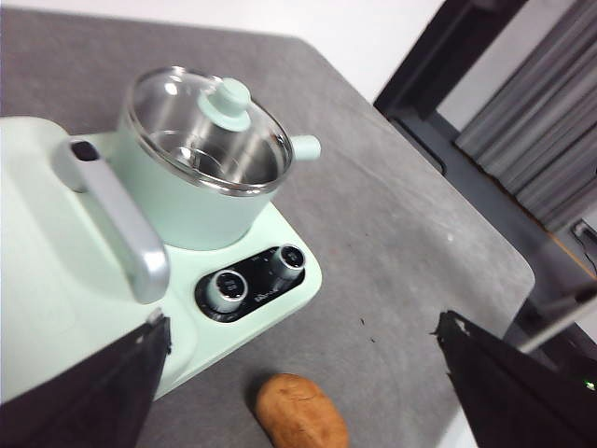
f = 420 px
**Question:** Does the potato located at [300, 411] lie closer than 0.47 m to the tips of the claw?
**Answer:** Yes.

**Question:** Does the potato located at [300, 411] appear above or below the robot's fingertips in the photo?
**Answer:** Below.

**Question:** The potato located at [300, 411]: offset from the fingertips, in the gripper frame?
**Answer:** Left 0.005 m; down 0.212 m; forward 0.186 m.

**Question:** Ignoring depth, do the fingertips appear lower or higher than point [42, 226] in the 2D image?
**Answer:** Lower.

